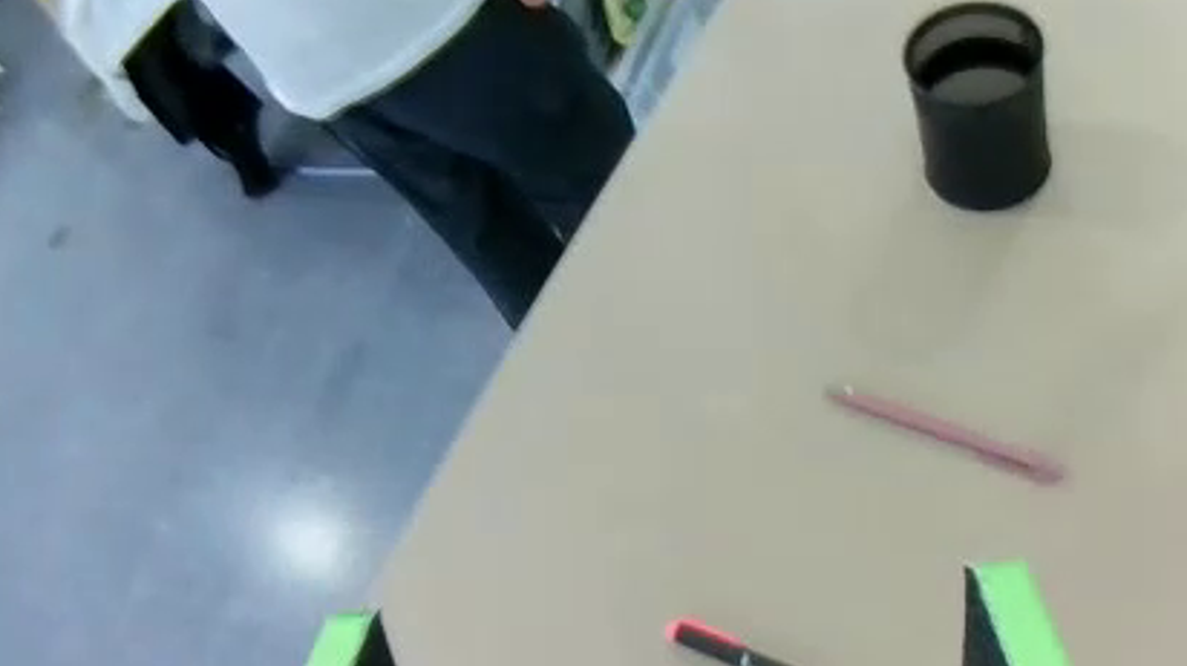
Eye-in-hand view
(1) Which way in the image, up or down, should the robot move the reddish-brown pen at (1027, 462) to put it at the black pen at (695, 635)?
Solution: Down
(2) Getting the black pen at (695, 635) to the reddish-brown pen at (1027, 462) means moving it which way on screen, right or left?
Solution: Right
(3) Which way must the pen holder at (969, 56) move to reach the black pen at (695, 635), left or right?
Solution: Left
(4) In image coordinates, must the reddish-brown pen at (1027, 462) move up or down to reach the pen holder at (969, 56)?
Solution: Up
